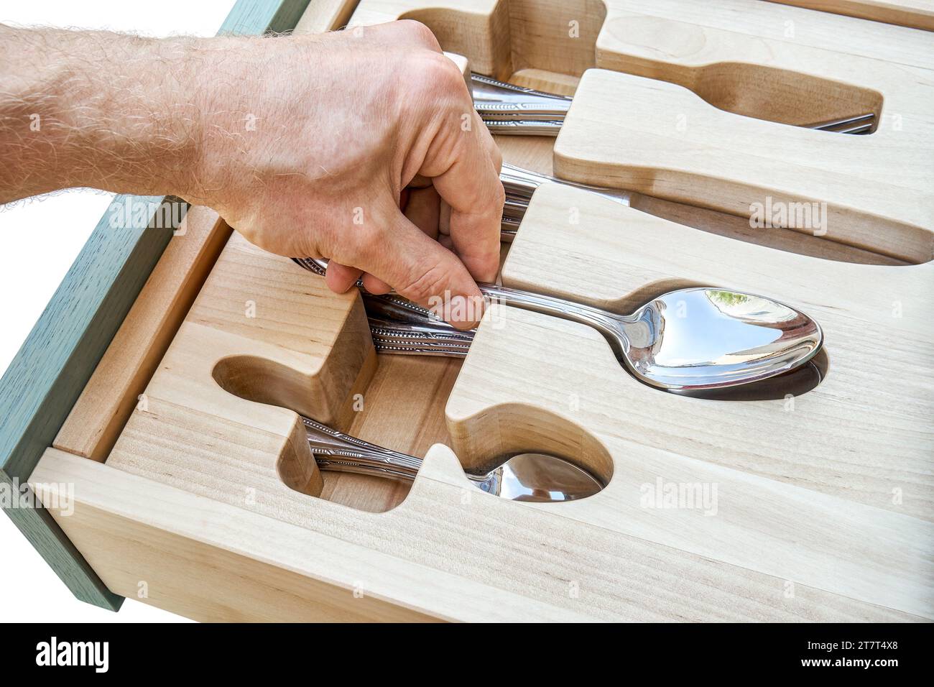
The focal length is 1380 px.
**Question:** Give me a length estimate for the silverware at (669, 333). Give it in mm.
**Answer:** Looks like 195 mm.

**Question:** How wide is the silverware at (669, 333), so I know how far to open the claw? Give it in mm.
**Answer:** I'd put it at 36 mm.

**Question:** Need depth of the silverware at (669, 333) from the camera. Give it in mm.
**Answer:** Maybe 513 mm.

